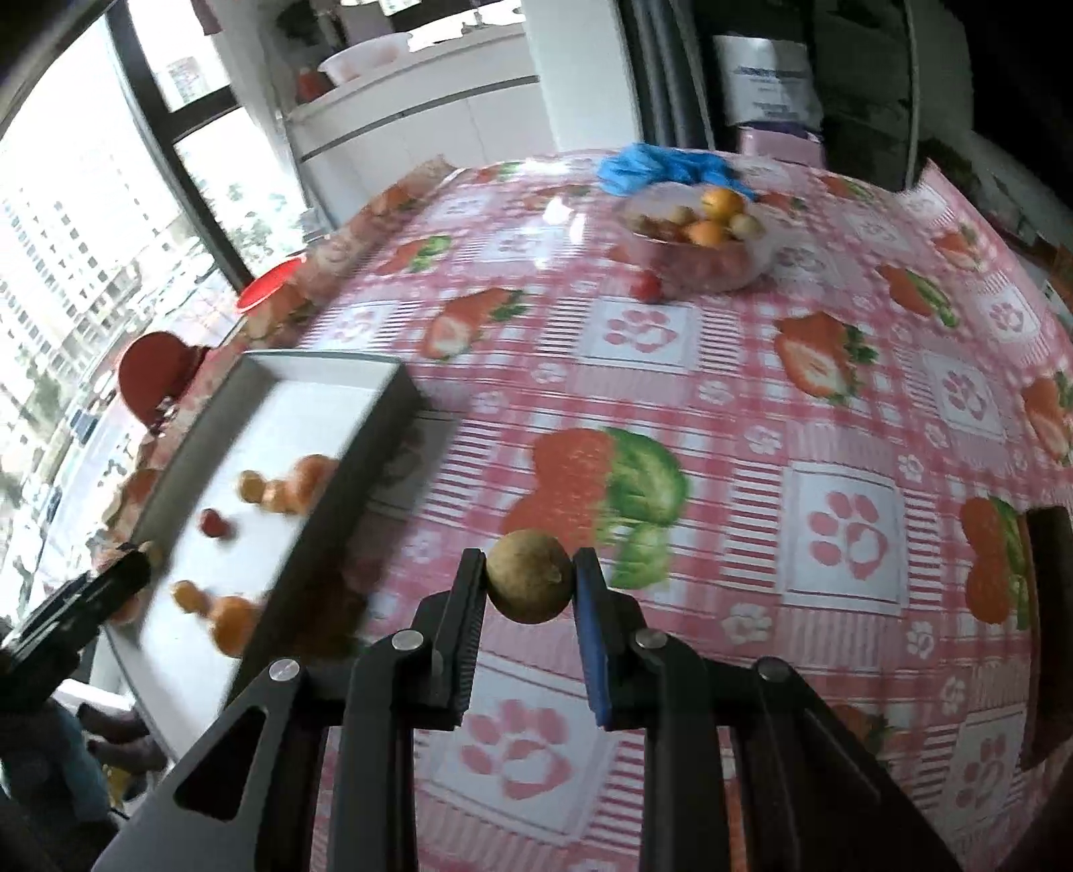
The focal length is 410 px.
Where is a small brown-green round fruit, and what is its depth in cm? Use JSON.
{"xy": [529, 585], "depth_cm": 10.1}
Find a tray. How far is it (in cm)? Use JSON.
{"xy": [362, 429], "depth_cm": 20.9}
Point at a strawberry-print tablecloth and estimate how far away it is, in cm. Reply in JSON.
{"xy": [837, 524], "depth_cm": 15.2}
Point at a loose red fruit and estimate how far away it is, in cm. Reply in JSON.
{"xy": [645, 286], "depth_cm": 25.3}
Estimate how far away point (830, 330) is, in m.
0.214
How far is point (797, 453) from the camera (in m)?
0.178
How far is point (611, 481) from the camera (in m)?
0.197
